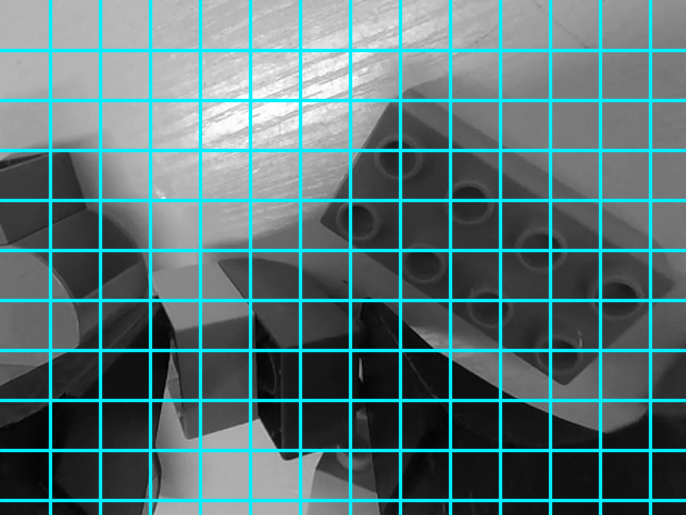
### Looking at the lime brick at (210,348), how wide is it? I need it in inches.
Around 0.8 in

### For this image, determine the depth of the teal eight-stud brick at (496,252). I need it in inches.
Around 4.4 in

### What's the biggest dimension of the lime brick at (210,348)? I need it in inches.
Around 1.7 in

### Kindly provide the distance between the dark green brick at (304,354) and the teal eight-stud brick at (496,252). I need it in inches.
Around 1.8 in

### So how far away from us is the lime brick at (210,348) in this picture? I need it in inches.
Around 5.2 in

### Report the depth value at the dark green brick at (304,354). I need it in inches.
Around 4.9 in

